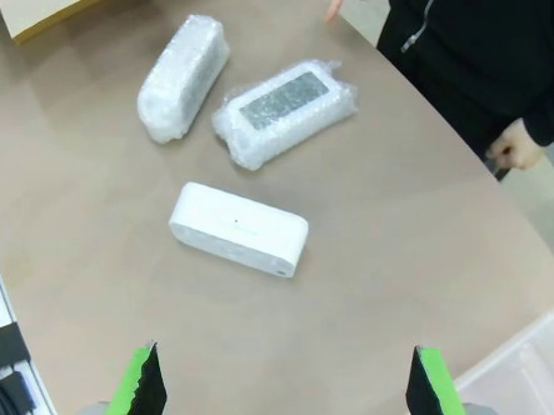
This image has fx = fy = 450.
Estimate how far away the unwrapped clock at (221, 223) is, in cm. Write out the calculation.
Actual size ~ 13.2 cm
Edges: (174, 208), (303, 250)
Apparent size = sqrt((303 - 174)**2 + (250 - 208)**2) = 136 px
Distance from the camera = focal length * actual size / apparent size = 450 * 13.2 / 136 = 43.7 cm
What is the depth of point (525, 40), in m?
0.507
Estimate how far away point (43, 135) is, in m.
0.562
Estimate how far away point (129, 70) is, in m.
0.605
